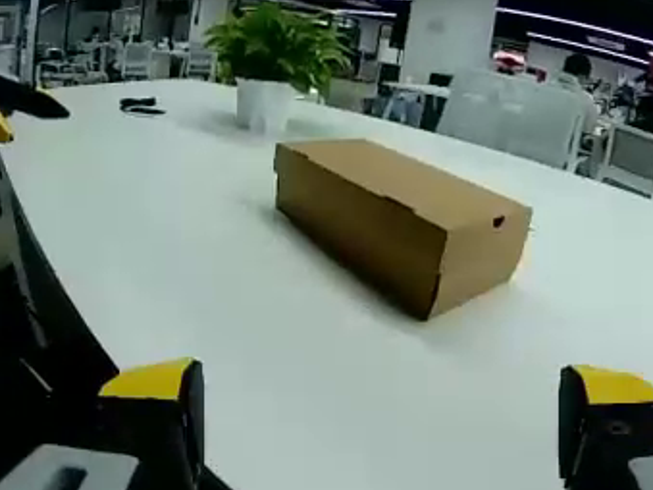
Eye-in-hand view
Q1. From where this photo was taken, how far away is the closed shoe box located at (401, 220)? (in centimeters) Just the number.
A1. 36.4

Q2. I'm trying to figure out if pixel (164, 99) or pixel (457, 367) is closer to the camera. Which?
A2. pixel (457, 367)

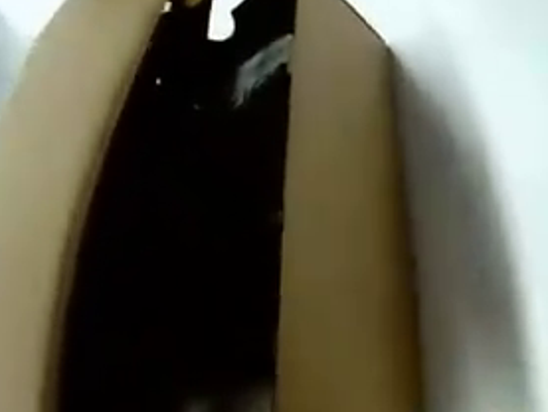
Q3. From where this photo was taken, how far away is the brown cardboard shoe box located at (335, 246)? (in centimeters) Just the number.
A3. 14.5

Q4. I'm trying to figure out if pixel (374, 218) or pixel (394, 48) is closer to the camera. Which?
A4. pixel (374, 218)

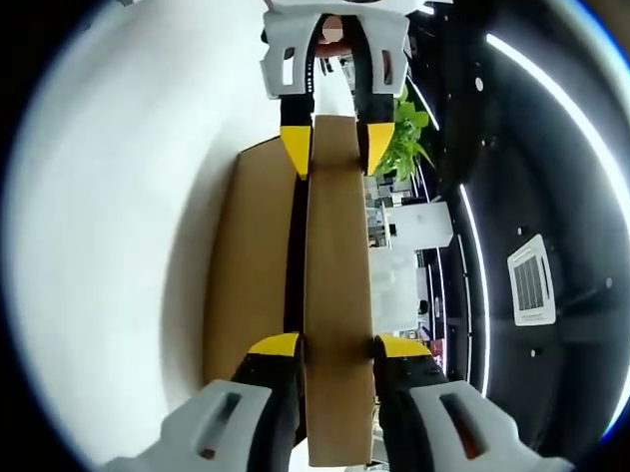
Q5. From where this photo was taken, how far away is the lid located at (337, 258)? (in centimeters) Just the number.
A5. 12.6

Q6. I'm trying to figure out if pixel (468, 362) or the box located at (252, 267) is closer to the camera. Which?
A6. box located at (252, 267)

